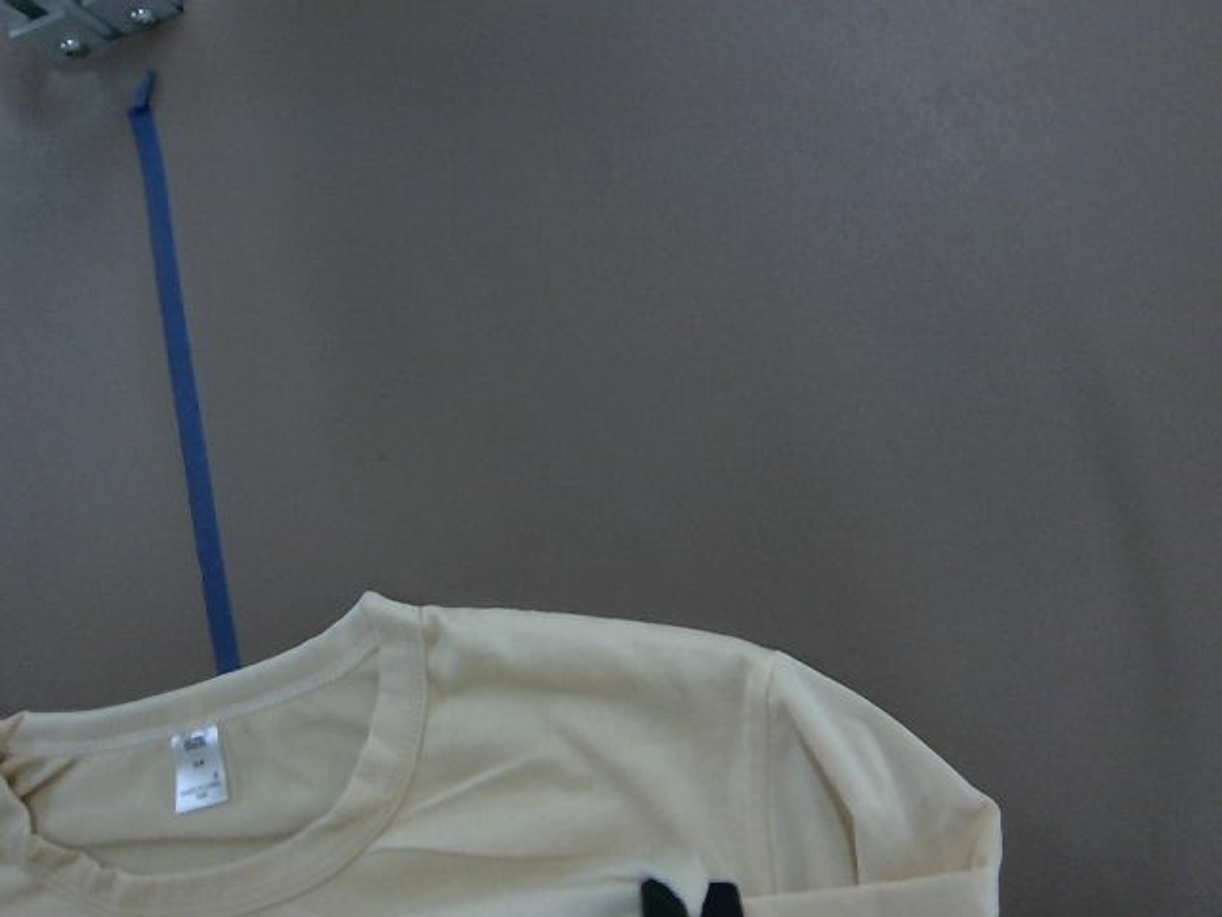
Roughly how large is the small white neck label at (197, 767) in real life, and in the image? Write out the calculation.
Physical size ~ 2.6 cm
Opposite edges: (194, 730), (202, 806)
Apparent size = sqrt((202 - 194)**2 + (806 - 730)**2) = 76 px
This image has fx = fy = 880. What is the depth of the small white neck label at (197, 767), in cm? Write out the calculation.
Depth = focal length * physical size / apparent size = 880 * 2.6 / 76 = 30.1 cm
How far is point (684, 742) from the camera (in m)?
0.271
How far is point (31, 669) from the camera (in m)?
0.336
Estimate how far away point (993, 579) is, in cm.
25.5
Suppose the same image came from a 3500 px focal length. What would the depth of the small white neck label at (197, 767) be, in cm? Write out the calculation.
Depth = focal length * physical size / apparent size = 3500 * 2.6 / 76 = 119.7 cm
